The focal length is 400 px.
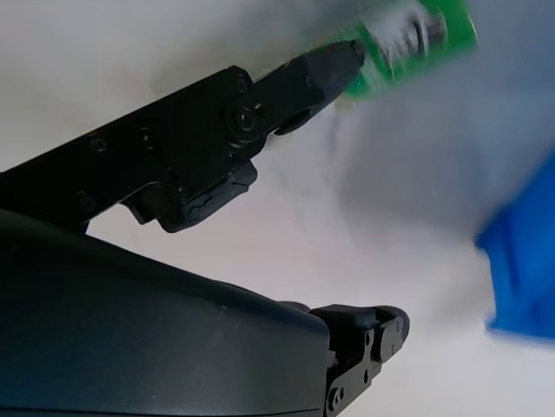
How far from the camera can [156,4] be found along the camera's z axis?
0.230 meters

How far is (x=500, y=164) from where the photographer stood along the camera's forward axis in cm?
24.9

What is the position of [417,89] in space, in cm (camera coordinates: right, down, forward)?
(7.9, -6.7, 22.6)

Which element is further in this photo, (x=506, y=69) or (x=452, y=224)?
(x=452, y=224)

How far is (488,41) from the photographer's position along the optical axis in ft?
0.657

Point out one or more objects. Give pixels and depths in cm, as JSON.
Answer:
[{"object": "packet", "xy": [421, 33], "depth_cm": 16.2}]

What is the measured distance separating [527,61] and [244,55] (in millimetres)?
154

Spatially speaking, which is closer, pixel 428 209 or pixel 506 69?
pixel 506 69

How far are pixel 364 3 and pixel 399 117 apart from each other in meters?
0.068

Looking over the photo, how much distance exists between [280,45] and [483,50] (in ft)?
0.357

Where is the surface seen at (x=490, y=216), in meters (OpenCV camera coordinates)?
(0.153, 0.005, 0.279)

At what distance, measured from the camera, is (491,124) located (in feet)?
0.757

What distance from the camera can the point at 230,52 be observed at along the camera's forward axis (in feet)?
0.784

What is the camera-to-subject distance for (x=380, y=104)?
0.236 meters

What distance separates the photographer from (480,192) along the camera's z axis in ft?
0.878

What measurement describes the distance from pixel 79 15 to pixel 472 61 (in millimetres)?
225

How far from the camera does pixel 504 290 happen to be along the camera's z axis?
231mm
